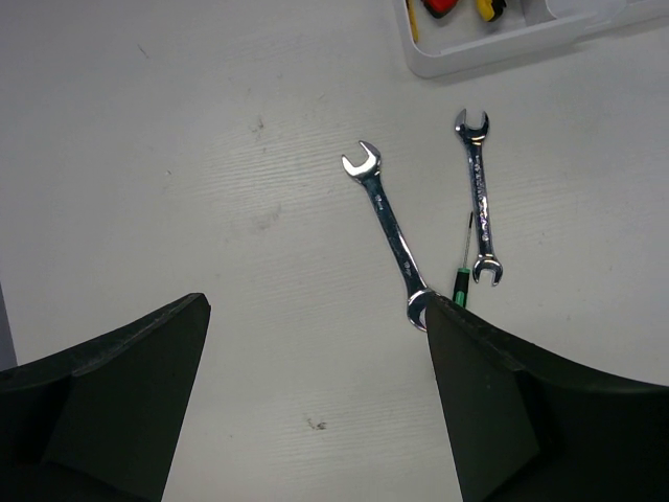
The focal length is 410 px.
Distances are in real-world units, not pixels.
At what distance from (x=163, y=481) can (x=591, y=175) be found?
14.54 inches

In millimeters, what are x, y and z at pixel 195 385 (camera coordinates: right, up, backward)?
(-124, -118, -376)

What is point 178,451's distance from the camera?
37.9 centimetres

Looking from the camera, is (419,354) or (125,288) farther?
(125,288)

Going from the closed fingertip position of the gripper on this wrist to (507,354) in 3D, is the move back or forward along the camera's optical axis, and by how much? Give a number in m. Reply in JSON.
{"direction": "back", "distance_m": 0.060}

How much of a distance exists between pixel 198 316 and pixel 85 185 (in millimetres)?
319

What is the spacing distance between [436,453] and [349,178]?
0.25 m

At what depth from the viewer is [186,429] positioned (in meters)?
0.38

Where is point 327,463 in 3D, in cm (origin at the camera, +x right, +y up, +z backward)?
(-0.2, -18.5, -36.4)

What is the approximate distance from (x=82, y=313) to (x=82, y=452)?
36.5 centimetres

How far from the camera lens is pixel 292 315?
14.38 inches

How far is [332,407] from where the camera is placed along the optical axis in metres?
0.36

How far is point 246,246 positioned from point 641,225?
1.097 ft

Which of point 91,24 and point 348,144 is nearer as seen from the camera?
point 348,144

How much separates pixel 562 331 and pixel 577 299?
29 millimetres

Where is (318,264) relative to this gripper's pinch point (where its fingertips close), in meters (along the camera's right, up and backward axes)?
(-0.005, 0.011, -0.213)

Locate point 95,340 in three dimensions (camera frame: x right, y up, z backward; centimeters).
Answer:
(-5.7, -2.0, -9.8)

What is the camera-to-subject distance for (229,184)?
1.212 ft

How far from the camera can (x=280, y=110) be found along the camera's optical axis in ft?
1.19

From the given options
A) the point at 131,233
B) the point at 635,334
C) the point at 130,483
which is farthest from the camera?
the point at 131,233

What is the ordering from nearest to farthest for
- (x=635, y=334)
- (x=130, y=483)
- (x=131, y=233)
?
1. (x=130, y=483)
2. (x=635, y=334)
3. (x=131, y=233)

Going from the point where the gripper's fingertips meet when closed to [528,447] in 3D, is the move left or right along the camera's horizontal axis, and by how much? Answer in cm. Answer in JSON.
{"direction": "right", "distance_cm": 4.2}

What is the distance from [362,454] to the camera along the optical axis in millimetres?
361

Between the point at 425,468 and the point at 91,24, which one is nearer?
the point at 425,468

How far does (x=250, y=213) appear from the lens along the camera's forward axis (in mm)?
368

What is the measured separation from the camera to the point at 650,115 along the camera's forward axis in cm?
33.1

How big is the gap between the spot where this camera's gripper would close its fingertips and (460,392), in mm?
59
